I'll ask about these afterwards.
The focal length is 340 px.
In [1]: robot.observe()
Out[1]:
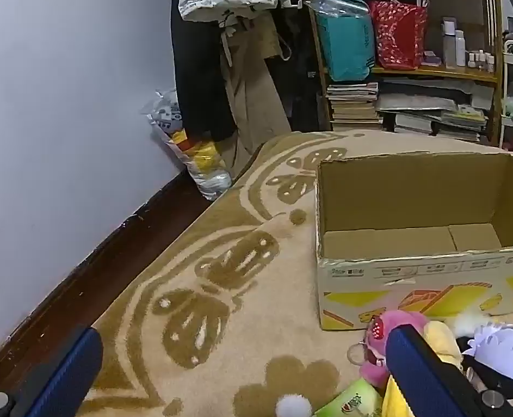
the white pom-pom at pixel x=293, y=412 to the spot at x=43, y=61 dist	113.0 centimeters
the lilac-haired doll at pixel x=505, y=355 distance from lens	18.5 centimeters
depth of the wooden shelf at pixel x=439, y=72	100.3 centimeters
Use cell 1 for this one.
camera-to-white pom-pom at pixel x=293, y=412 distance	25.4 centimeters
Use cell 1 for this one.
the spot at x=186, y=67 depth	107.8 centimeters
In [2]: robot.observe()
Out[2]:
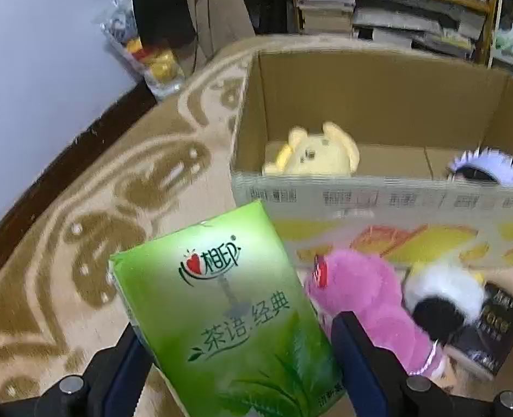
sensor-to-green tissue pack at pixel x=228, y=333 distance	8.2 centimeters
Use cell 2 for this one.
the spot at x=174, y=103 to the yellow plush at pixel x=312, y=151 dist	28.4 centimeters
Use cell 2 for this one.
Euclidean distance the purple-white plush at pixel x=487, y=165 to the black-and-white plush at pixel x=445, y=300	12.5 centimeters
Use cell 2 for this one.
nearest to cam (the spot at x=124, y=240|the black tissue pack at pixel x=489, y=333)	the black tissue pack at pixel x=489, y=333
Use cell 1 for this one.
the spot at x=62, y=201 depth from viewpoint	99.8 centimeters
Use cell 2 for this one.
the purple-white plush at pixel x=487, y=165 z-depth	23.3 centimeters
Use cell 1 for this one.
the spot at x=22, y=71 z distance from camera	78.7 centimeters
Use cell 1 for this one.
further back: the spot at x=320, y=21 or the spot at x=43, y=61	the spot at x=320, y=21
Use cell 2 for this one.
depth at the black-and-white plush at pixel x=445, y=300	19.5 centimeters
